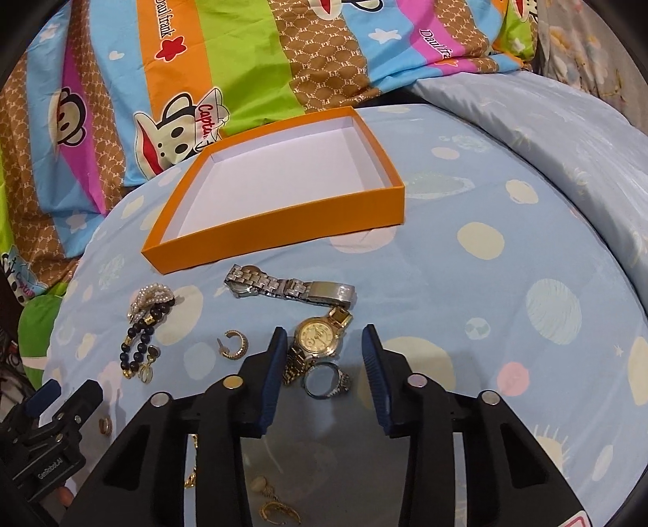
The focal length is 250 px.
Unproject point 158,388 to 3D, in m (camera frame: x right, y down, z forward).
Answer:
(-0.112, 0.077, 0.127)

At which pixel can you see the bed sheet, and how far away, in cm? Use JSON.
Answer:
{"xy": [466, 324], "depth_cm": 11.6}

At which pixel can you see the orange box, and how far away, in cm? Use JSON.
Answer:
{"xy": [284, 235], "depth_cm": 17.1}

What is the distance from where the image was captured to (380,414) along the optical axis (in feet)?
0.241

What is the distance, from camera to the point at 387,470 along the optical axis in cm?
8.3

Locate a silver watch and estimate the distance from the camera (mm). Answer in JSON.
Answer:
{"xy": [290, 286], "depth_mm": 147}

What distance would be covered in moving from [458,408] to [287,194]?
208 millimetres

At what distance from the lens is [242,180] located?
25.6cm

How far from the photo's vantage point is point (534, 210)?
15.1 cm

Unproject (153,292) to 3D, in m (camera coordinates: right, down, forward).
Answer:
(-0.129, 0.015, 0.156)

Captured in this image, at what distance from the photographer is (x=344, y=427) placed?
0.328ft

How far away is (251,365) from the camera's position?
0.088 metres

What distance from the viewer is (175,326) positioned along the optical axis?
0.154 meters

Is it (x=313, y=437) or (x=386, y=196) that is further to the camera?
(x=386, y=196)

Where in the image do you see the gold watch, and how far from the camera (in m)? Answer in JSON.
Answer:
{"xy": [318, 339], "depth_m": 0.121}

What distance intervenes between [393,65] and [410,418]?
20.38 inches

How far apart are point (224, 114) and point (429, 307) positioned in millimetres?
482

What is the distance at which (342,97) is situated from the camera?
0.371 metres

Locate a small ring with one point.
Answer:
(324,381)

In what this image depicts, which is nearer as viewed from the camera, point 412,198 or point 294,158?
point 412,198

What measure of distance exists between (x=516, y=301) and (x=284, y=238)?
15.7cm

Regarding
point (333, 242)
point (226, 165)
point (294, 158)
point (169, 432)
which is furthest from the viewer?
point (226, 165)
